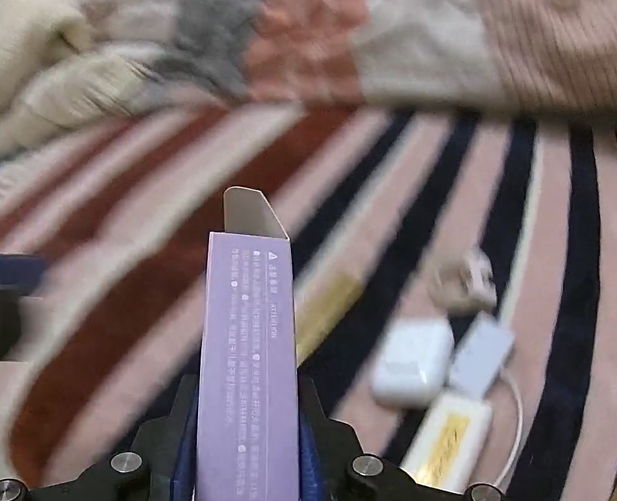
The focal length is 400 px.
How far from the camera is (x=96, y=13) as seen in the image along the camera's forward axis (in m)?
0.585

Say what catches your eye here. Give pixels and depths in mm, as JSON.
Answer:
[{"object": "gold label", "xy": [446, 442], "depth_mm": 171}, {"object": "flat pale blue box", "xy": [483, 352], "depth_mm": 210}, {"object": "white rounded earbud case", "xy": [414, 361], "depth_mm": 203}, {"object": "tall purple cardboard box", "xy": [248, 384], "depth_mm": 97}]

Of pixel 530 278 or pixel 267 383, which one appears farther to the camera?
pixel 530 278

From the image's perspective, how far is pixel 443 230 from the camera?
29.8 centimetres

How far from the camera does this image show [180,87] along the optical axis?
0.535 meters

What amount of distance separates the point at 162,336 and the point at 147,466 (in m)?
0.200

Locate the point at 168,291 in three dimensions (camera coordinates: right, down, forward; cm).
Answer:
(-10.4, 3.0, 28.6)

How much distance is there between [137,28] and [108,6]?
0.098m

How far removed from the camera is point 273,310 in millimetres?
111

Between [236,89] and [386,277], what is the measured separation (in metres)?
0.366

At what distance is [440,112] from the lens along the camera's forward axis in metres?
0.437

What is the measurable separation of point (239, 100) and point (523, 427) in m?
0.491

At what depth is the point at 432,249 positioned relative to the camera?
284 mm

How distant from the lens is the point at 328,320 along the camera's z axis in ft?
0.785

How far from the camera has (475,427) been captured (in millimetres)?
173

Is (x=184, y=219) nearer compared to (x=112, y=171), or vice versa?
(x=184, y=219)

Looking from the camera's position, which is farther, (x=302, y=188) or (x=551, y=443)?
(x=302, y=188)

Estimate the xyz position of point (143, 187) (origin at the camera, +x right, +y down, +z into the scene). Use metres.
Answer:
(-0.173, -0.070, 0.399)
